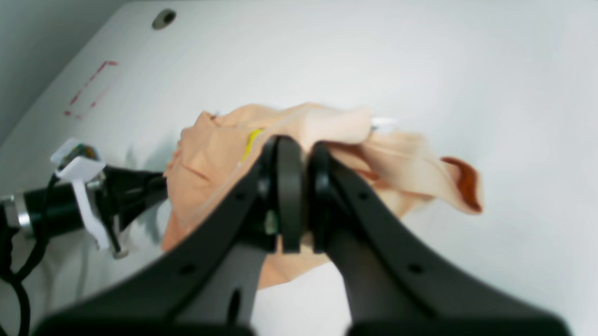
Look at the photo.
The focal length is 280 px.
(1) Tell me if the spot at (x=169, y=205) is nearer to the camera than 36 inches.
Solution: Yes.
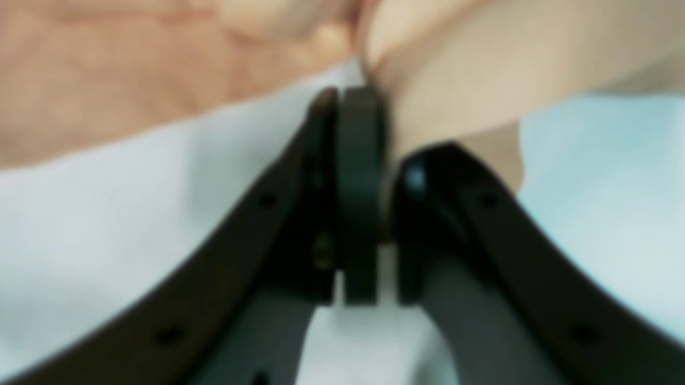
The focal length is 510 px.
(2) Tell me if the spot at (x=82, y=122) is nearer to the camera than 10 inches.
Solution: Yes.
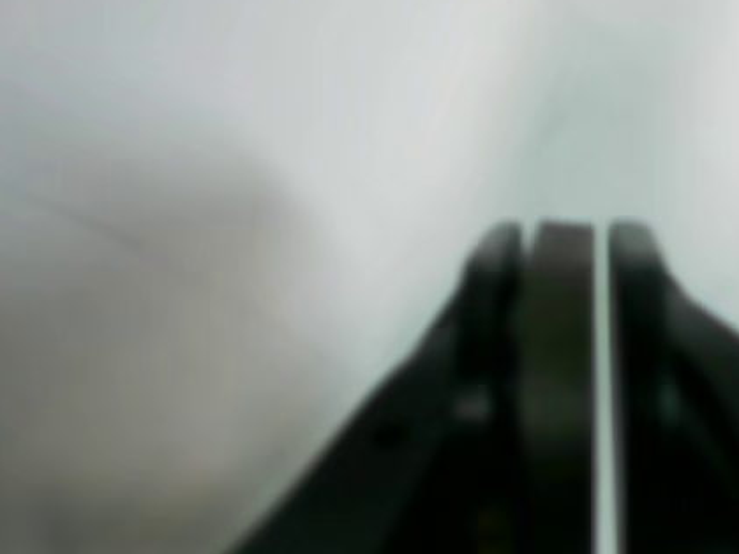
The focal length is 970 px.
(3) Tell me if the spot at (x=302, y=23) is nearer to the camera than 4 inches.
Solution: No.
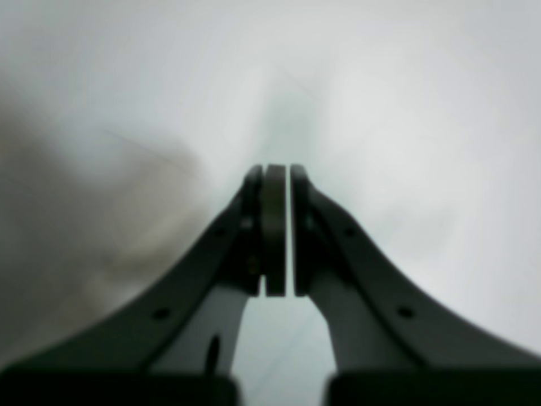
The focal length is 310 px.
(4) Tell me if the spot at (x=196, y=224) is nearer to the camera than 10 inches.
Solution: Yes.
